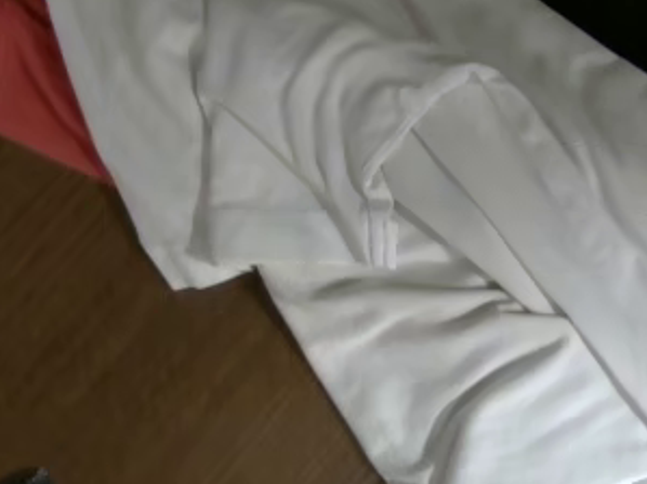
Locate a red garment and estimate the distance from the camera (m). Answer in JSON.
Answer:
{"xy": [18, 59], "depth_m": 0.300}

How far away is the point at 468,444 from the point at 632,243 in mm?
104

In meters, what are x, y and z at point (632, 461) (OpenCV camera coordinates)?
(0.126, 0.089, 0.273)

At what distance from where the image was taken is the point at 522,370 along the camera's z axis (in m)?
0.272

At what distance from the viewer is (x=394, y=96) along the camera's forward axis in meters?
0.273

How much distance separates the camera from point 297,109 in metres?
0.277

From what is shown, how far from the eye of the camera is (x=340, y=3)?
0.287m

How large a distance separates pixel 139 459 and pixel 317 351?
0.086 metres

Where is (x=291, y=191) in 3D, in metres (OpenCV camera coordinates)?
(-0.012, -0.020, 0.280)

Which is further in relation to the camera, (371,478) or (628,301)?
(371,478)

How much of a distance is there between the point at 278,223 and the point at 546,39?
13.9 centimetres

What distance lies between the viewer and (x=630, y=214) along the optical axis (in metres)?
0.270

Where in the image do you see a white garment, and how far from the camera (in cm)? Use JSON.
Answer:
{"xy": [526, 297], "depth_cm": 27.0}

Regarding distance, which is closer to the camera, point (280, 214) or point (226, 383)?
point (280, 214)

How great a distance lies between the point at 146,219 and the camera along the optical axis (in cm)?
29.5

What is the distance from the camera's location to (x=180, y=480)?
0.298 m

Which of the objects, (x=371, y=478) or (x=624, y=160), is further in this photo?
(x=371, y=478)

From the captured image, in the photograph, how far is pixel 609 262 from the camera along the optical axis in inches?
10.57

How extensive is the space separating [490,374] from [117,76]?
7.52 inches
